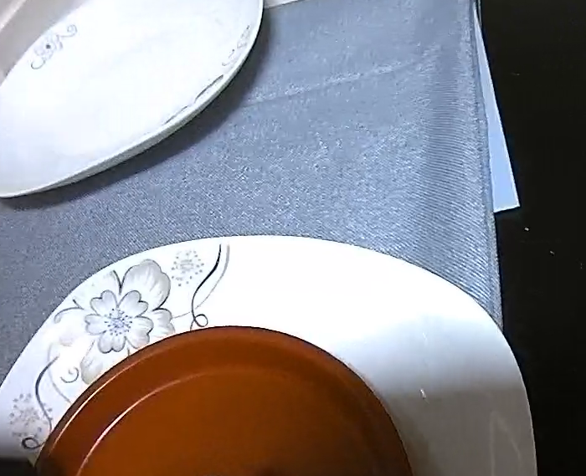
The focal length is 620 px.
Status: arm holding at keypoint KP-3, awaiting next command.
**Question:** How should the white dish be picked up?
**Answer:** Gently, by the rim

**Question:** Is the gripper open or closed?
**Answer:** The gripper's jaws can't be seen clearly enough to tell.

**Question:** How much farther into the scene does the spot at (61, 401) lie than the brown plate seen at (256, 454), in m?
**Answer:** 0.044

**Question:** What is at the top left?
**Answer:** A white plate with a floral pattern

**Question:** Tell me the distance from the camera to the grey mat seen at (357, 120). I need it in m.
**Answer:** 0.283

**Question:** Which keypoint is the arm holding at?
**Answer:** KP-3

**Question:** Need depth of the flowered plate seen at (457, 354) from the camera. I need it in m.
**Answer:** 0.145

